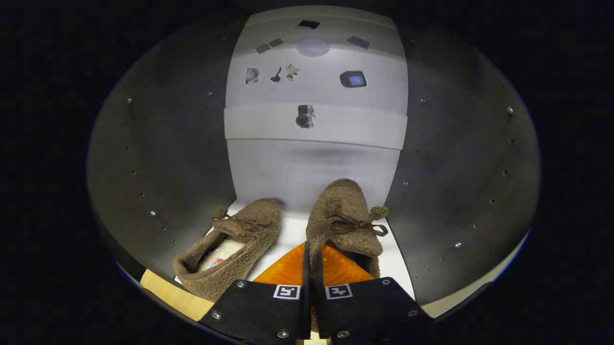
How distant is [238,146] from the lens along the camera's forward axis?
0.282m

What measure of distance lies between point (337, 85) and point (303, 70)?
6.9 centimetres

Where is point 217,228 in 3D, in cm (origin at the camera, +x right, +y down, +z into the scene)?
(-12.4, 7.5, 17.0)

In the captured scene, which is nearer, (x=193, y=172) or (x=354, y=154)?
(x=193, y=172)

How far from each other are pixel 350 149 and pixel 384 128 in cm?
7.7

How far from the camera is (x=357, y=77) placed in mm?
211

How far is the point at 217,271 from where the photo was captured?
0.344ft

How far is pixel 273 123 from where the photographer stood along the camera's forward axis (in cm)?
25.8

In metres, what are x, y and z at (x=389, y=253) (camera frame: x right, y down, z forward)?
(0.127, 0.141, 0.206)

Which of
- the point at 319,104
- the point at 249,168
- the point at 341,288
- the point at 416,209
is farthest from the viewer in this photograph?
the point at 249,168

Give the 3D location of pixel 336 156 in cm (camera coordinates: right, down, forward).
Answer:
(4.4, -4.4, 27.4)

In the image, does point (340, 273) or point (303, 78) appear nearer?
point (340, 273)

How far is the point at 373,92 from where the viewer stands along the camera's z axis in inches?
8.63

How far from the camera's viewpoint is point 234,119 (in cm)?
25.7

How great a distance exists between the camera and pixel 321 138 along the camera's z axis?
0.864ft

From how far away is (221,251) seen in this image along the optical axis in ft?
0.509

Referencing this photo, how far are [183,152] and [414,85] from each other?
1.282 feet

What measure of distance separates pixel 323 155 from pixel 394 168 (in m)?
0.139

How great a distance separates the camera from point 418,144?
0.198 meters

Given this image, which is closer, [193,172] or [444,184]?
[444,184]

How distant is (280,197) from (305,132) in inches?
6.46

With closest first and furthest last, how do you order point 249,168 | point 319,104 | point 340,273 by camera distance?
point 340,273 < point 319,104 < point 249,168

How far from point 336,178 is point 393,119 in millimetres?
167
